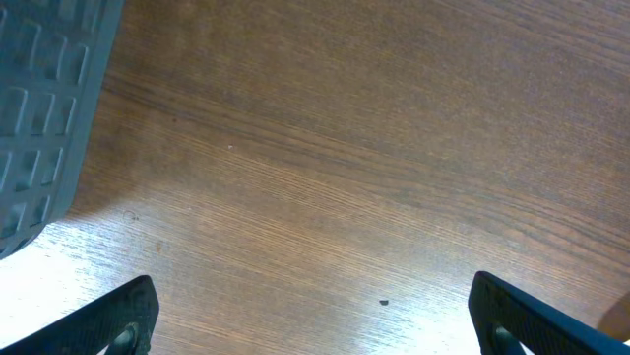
Need depth of pixel x=563, y=103 from the camera. Give it in cm. Format: JSON
Answer:
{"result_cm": 28.3}
I'd like the distance from the camera to pixel x=447, y=298. Give it in cm. Format: JSON
Answer:
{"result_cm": 29.6}
Pixel x=273, y=167 to pixel x=608, y=200, how far (cm)? Format: JSON
Answer:
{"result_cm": 30.9}
How much distance lies between pixel x=563, y=103 and pixel x=447, y=298, point to point (cm)? Format: JSON
Answer:
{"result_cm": 20.5}
